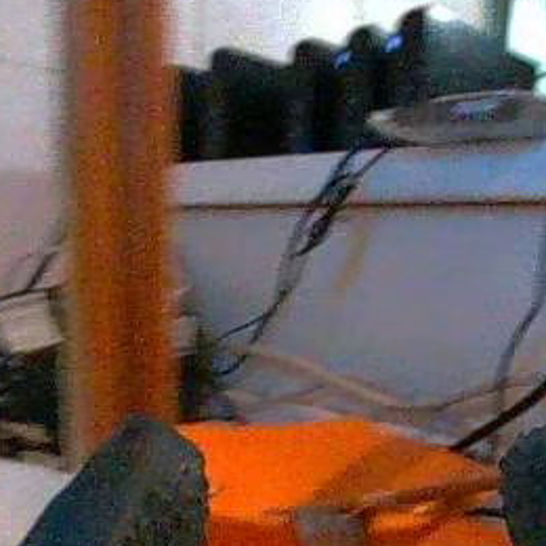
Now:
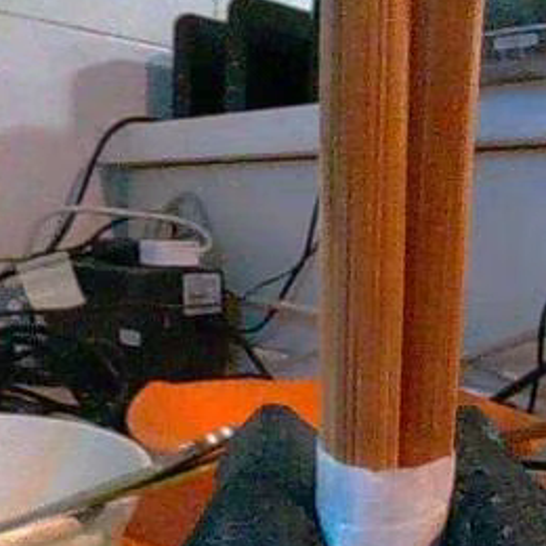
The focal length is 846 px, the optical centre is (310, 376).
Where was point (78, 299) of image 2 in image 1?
[54, 338]
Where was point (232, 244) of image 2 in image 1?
[209, 288]
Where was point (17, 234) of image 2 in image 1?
out of view
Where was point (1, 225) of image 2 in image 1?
out of view
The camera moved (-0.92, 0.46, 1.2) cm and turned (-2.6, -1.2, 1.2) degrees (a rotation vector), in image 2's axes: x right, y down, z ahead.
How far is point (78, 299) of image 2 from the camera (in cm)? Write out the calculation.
Match in image 1: (54, 338)
Lens distortion: small
Without the rotation = (54, 338) rotated by (2.6, 1.2, -1.2) degrees = (71, 305)
Disparity in x = 71 - 78 = -7 px, too small to triangulate
Depth ≈ 67.7 cm
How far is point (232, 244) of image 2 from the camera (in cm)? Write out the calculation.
Match in image 1: (209, 288)
Lens distortion: small
Without the rotation = (209, 288) rotated by (2.6, 1.2, -1.2) degrees = (224, 251)
Disparity in x = 224 - 232 = -8 px, too small to triangulate
Depth ≈ 73.0 cm
